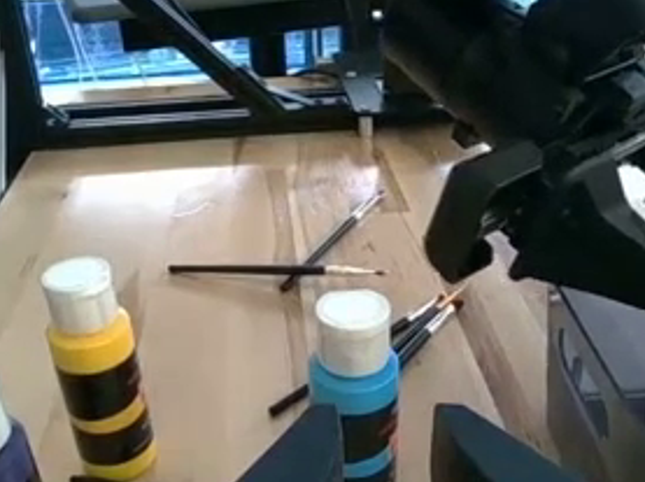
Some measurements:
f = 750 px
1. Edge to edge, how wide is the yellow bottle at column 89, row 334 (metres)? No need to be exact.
~0.03 m
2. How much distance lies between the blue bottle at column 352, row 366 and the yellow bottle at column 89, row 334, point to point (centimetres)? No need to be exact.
~11 cm
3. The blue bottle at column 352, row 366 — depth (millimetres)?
~266 mm
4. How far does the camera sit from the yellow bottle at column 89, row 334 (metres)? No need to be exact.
~0.30 m
